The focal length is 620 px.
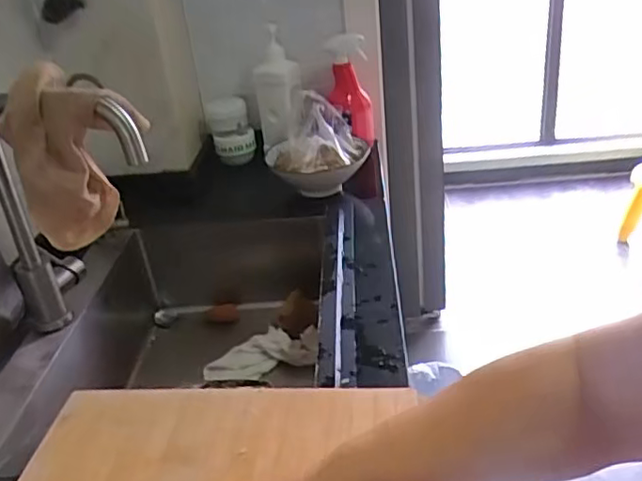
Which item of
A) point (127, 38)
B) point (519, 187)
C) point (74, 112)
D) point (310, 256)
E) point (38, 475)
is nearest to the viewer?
point (38, 475)

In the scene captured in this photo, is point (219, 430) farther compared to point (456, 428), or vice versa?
point (219, 430)

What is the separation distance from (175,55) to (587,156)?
6.096ft

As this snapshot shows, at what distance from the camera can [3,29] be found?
3.010 feet

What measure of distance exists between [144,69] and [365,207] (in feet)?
1.541

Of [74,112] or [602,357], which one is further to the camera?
[74,112]

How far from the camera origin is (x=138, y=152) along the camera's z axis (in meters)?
0.705

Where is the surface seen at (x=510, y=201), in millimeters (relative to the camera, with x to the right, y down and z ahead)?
(783, -161, 2534)

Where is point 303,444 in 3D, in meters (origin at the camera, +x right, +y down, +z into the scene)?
(-0.018, 0.208, 0.627)

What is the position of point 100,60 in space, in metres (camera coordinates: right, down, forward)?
(-0.397, -0.323, 1.113)

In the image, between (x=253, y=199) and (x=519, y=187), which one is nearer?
(x=253, y=199)

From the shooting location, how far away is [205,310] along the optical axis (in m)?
1.142

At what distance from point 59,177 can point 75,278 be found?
0.247 meters

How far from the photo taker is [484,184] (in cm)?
252.2

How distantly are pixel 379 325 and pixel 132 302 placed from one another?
49.8cm

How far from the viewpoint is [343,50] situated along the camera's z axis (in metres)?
1.228

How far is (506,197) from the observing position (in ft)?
8.354

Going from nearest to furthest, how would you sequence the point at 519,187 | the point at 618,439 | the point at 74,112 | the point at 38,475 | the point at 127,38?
the point at 618,439 → the point at 38,475 → the point at 74,112 → the point at 127,38 → the point at 519,187

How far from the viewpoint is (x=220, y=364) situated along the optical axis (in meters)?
1.024

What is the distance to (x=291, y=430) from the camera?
25.12 inches

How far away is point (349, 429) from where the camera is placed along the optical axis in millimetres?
639

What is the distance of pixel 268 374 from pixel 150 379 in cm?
20.4

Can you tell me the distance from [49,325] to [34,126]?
306mm
